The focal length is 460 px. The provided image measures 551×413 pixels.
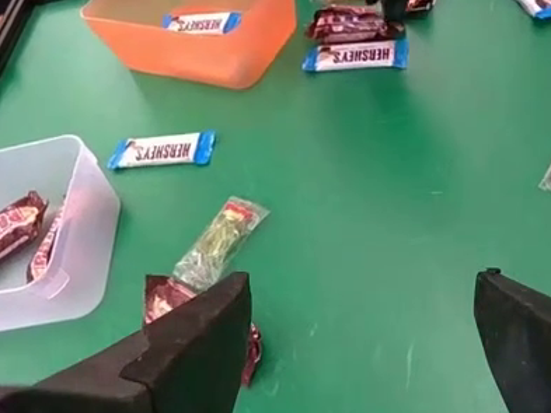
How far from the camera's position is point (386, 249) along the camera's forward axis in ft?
0.993

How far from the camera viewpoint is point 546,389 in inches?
2.88

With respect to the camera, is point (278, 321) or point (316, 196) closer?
point (278, 321)

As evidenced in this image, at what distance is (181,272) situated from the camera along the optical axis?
13.13 inches

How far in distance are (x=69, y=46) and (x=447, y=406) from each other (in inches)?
21.48

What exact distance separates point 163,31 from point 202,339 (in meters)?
0.381

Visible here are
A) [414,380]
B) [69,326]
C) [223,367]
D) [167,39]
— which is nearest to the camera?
[223,367]

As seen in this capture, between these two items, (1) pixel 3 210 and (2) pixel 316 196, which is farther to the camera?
(1) pixel 3 210

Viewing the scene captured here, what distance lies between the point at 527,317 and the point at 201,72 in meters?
0.406

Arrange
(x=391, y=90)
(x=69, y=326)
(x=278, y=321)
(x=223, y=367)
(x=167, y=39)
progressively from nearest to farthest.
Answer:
(x=223, y=367)
(x=278, y=321)
(x=69, y=326)
(x=391, y=90)
(x=167, y=39)

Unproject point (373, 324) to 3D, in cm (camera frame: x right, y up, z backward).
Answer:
(6.2, -7.3, -27.8)

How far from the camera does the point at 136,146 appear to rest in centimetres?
41.8

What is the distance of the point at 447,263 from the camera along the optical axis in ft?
0.934

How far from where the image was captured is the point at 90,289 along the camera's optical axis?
33.1 cm

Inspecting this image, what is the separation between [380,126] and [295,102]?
83 mm

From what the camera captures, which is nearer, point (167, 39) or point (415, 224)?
point (415, 224)

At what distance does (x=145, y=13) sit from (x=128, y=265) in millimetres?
298

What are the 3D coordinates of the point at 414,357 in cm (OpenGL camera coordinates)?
(8.2, -9.0, -26.0)

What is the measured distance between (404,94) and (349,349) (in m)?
0.219

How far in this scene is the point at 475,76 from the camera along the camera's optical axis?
0.366 metres

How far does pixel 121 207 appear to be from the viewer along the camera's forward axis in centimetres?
39.1

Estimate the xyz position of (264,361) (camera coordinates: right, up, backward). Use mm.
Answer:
(-6, -97, -285)

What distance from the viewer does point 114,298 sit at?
1.124ft
